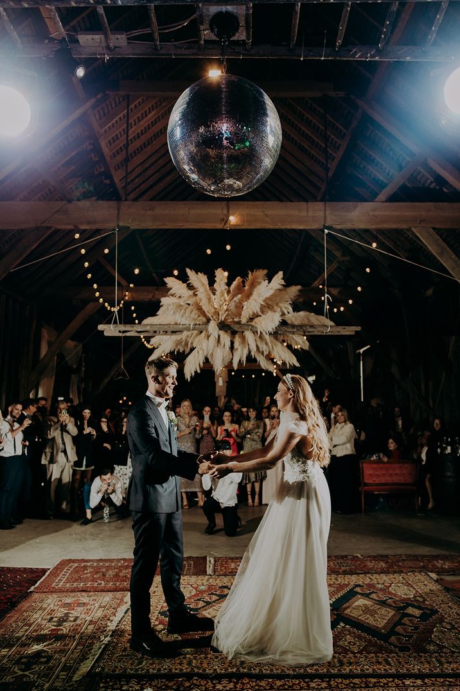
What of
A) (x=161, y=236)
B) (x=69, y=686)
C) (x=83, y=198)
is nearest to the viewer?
(x=69, y=686)

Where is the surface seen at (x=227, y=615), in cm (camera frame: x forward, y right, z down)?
(294, -1, 164)

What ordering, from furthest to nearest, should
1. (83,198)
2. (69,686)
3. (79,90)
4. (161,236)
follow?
(161,236)
(83,198)
(79,90)
(69,686)

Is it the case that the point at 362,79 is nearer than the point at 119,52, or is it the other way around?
the point at 119,52

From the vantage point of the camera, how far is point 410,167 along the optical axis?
21.3 ft

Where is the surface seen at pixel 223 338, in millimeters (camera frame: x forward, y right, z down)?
(4648, -65, -71)

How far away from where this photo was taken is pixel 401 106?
19.0 feet

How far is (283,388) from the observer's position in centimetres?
318

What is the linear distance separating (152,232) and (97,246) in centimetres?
144

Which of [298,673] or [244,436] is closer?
[298,673]

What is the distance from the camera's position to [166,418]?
3.28 metres

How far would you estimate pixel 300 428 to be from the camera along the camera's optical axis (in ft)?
9.92

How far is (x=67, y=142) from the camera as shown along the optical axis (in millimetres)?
6723

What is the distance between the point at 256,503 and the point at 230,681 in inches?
219

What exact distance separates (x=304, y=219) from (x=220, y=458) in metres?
4.00

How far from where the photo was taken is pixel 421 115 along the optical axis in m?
5.73

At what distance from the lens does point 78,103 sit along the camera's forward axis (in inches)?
237

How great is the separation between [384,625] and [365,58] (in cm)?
369

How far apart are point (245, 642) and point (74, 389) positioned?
1237 centimetres

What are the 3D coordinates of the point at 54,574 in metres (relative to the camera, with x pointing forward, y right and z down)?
(4.38, -1.59, 2.07)

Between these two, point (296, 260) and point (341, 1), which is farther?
point (296, 260)

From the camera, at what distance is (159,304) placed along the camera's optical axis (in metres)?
14.4

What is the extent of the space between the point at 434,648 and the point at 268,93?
243 inches
